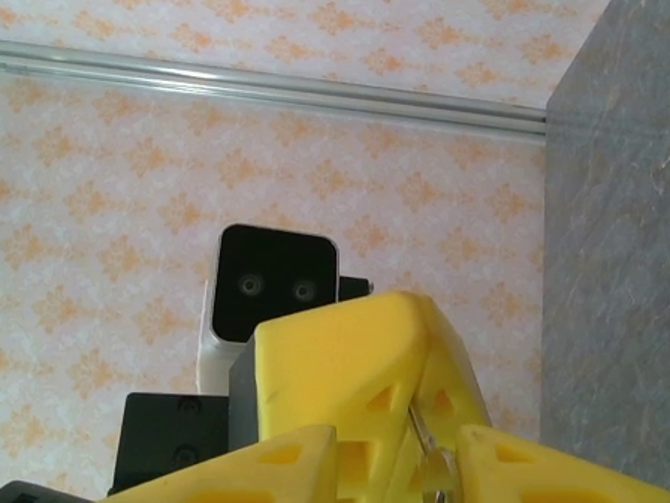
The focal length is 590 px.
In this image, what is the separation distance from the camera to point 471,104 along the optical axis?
788mm

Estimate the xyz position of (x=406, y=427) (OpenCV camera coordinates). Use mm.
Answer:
(13, 33, 109)

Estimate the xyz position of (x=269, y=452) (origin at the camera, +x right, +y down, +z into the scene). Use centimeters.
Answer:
(-0.9, 2.8, 8.2)

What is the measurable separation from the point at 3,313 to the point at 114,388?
0.564 feet

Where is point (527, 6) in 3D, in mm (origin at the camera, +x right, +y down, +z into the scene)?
(205, -262, 597)

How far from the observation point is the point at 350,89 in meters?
0.801

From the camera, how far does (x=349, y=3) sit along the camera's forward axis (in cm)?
64.8

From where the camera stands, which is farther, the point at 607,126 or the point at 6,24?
the point at 6,24

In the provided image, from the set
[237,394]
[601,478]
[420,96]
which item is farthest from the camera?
[420,96]

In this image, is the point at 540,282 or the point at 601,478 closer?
the point at 601,478

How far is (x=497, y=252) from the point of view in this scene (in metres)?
0.759

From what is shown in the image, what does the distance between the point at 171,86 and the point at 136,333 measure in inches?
13.30

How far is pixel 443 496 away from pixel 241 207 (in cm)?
69.9

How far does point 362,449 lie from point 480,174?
0.720 metres

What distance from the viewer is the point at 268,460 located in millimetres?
81

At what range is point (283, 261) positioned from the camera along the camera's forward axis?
202 millimetres

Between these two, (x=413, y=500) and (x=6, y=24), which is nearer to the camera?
(x=413, y=500)

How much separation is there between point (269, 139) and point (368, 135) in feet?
0.447

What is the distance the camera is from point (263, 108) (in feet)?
2.711

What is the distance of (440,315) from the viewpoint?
0.380ft

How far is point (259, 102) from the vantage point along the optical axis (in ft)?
2.709

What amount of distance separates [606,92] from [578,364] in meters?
0.262

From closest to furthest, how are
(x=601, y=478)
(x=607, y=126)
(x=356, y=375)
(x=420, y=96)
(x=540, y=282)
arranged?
(x=601, y=478), (x=356, y=375), (x=607, y=126), (x=540, y=282), (x=420, y=96)
